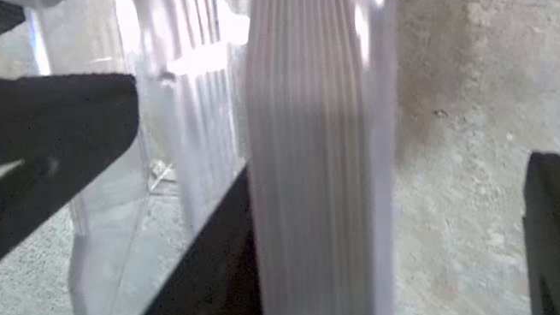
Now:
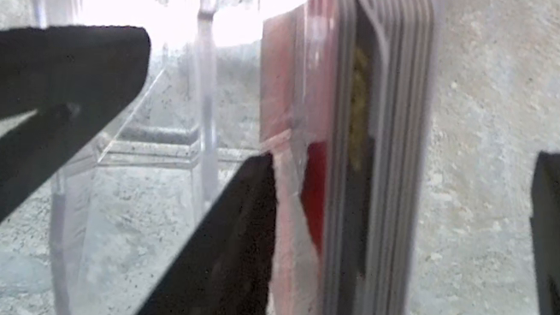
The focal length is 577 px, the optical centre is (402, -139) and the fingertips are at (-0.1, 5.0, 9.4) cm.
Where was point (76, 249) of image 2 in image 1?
[113, 282]
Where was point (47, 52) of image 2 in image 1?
[7, 108]
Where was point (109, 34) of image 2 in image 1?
[84, 85]
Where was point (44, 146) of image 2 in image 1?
[17, 203]
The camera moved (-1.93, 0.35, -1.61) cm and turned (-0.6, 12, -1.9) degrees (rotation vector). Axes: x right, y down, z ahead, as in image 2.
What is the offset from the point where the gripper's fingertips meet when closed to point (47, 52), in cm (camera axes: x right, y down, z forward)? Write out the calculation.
Same point in image 1: (7, 108)
Lens distortion: small
Without the rotation = (7, 108) rotated by (0.6, -12, 1.9) degrees = (-211, 131)
Parallax in x = -211 − 47 = -258 px
Pixels from centre = -211 − 402 = -613 px
Depth = (focal length × move right − pixels from centre × move ahead) / parallax = (577 × (-1.93) − (-613) × (-1.61)) / (-258) = (-1113.61 − 986.93) / (-258) = -2100.54 / (-258) = 8.1 cm
Right of the camera ≈ -5.0 cm
Down from the camera ≈ 2.5 cm
From the fingertips = (right, down, depth) − fingertips = (-5.0, 2.5, 8.1) − (-0.1, 5.0, 9.4) = (-4.9, -2.5, -1.3) cm
If I closed now, would that point be between the fingertips? no
